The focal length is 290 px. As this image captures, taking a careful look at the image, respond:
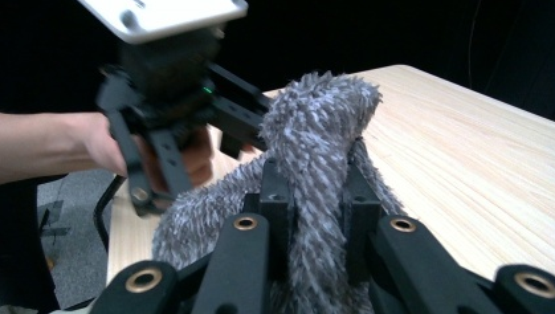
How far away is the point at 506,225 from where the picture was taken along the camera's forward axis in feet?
0.89

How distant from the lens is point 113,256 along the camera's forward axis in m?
0.27

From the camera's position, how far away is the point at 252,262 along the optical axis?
5.6 cm

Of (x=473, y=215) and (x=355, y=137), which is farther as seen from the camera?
(x=473, y=215)

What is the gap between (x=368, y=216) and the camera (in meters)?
0.07

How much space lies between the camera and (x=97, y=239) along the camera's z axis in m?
1.15

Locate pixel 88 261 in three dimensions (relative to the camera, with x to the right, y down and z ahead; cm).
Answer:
(-70.5, 39.0, 106.6)

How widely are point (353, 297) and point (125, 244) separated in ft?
0.87

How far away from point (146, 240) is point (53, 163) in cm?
10.8

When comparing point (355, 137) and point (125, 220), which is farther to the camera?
point (125, 220)

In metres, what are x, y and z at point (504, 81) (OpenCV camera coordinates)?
(1.045, -0.348, 1.315)

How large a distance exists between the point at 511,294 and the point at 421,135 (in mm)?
397

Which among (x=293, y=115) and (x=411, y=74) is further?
(x=411, y=74)

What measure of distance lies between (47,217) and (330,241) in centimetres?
157.6

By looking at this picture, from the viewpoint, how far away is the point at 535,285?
0.175 feet

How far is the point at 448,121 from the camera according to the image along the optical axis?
437 millimetres

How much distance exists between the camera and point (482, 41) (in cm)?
130.8

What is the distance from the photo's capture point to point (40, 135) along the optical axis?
24.8 cm

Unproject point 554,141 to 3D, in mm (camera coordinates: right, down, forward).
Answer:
(371, -21, 383)

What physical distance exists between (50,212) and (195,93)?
4.849 ft

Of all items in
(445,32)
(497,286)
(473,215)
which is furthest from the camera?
(445,32)

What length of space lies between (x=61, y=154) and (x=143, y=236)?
10.5cm

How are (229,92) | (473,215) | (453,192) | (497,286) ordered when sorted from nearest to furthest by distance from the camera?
(497,286)
(229,92)
(473,215)
(453,192)
